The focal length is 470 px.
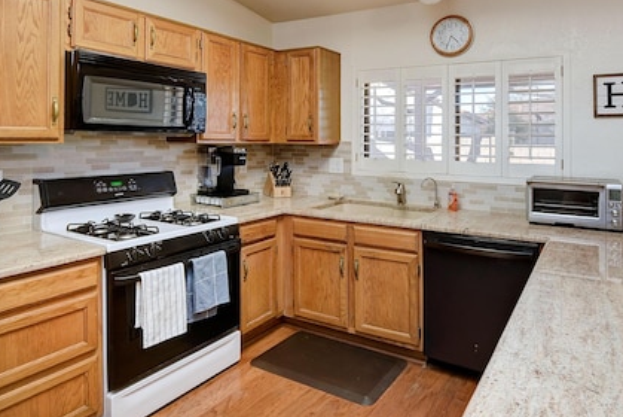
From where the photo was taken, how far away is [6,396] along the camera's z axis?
1849 mm

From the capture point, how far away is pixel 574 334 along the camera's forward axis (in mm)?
1196

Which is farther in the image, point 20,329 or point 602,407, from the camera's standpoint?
point 20,329

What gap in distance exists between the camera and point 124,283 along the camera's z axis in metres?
2.16

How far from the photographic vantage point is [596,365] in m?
1.03

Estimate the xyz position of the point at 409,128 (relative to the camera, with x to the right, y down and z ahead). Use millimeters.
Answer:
(708, -574, 3359)

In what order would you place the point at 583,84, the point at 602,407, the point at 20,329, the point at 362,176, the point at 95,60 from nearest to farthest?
the point at 602,407 < the point at 20,329 < the point at 95,60 < the point at 583,84 < the point at 362,176

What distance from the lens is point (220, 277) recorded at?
2.61 m

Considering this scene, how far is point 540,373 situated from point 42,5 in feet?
8.00

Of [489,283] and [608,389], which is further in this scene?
[489,283]

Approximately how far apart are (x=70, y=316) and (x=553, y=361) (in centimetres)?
183

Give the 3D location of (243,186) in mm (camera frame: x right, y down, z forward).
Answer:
(-538, -173, 3751)

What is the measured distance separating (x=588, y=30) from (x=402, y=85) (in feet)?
3.89

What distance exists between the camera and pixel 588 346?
1.12 m

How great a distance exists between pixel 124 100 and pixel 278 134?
4.50 feet

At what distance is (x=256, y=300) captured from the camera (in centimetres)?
308

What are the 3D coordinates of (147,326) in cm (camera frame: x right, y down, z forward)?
(-76, 55, 224)

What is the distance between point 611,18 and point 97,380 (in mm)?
3282

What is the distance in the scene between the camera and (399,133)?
340 cm

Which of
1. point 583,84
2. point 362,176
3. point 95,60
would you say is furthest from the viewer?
point 362,176

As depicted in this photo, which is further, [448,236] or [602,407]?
[448,236]

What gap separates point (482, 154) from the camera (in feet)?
10.1

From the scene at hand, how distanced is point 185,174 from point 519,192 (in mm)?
2247
